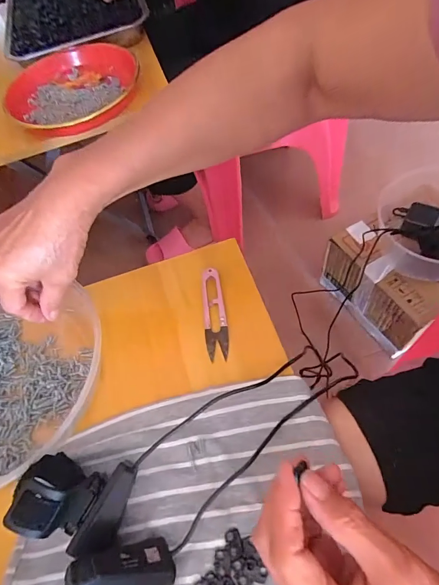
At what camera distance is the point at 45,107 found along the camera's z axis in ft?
1.977

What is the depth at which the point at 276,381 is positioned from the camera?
0.306m

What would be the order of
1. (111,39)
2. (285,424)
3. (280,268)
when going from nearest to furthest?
1. (285,424)
2. (111,39)
3. (280,268)

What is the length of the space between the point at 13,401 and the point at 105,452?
11.3 centimetres

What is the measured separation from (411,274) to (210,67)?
0.609m

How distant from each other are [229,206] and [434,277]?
1.727ft

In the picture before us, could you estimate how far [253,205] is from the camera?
1.091 meters

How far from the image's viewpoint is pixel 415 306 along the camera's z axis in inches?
27.29

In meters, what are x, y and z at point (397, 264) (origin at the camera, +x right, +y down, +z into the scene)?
(0.370, -0.055, 0.735)

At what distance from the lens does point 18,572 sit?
0.243 meters

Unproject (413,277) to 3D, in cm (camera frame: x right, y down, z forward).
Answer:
(39.6, -2.7, 71.8)

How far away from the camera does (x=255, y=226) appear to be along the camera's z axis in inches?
42.64

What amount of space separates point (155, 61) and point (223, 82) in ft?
1.500

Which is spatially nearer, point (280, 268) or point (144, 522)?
point (144, 522)

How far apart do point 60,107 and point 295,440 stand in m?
0.619

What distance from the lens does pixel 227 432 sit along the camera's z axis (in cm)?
29.3

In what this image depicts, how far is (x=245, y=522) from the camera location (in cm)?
25.3

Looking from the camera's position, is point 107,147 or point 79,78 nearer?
point 107,147

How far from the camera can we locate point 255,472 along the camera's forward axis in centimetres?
27.2

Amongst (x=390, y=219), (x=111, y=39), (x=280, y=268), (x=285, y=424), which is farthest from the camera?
(x=280, y=268)

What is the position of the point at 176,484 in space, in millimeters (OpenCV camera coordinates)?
(-35, 160, 274)

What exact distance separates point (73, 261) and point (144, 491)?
0.666 ft

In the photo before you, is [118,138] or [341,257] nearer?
[118,138]
